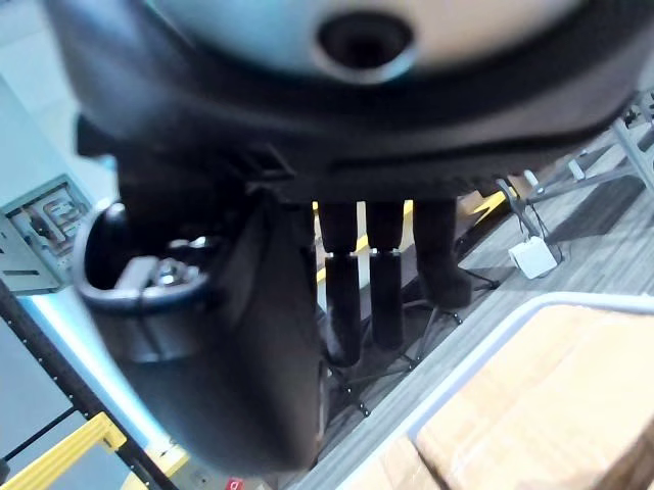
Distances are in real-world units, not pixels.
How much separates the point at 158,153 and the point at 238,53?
0.065 feet

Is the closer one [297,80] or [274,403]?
[297,80]

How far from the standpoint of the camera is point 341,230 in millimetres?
134

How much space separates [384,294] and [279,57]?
12.3 centimetres

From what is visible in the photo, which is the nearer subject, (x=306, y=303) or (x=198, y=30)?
(x=198, y=30)

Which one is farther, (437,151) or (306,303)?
(306,303)

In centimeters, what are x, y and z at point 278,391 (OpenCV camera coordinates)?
(-1.2, 3.0, 6.6)

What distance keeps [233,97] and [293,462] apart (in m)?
0.084

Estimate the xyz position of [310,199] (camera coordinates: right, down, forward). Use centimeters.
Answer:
(-0.5, -1.0, 6.3)

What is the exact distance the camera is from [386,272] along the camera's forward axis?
0.487ft

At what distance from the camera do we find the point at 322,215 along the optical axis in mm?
131

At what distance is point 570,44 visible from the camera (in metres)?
0.044

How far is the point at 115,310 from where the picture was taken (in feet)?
0.149

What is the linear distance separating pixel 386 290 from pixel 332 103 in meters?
0.116

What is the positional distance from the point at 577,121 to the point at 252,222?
0.190 ft

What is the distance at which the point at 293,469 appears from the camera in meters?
0.082

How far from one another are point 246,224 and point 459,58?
0.041 m

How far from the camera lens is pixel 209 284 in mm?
47

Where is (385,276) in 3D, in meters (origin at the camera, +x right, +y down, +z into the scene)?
(0.025, 0.013, 0.149)

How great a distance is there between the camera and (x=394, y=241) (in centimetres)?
14.3

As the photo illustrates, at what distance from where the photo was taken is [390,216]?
13.5cm
